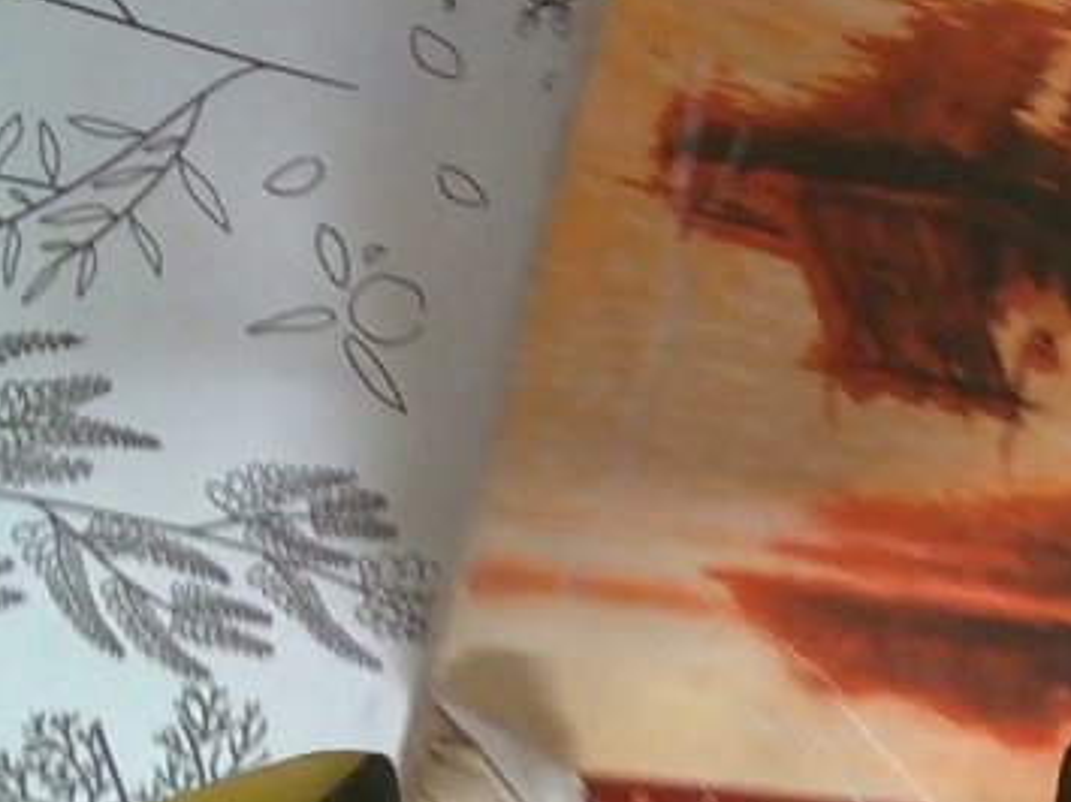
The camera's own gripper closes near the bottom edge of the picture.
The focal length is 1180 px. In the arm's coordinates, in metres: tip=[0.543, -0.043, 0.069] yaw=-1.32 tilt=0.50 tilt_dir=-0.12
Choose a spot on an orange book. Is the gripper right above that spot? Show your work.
Orange book: pixel (975, 381)
Spot straight below the gripper: (691, 734)
Gap right in the picture ≈ 0.030 m
Gap up in the picture ≈ 0.034 m
Picture right, in the arm's axes = (cos(yaw), sin(yaw)) = (cos(-1.32), sin(-1.32)) = (0.248, -0.969)
Picture up, in the arm's axes = (-sin(yaw), cos(yaw)) = (0.969, 0.248)
Move = gap right × picture right + gap up × picture up = 0.030 × (0.248, -0.969) + 0.034 × (0.969, 0.248) = (0.040, -0.021) m
Target = tip + move = (0.543, -0.043) + (0.040, -0.021) = (0.583, -0.064) m
Length of the move = √(0.040² + (-0.021)²) = 0.045 m
Lined up (within 0.02 m)? 0.045 ≥ 0.02, so no
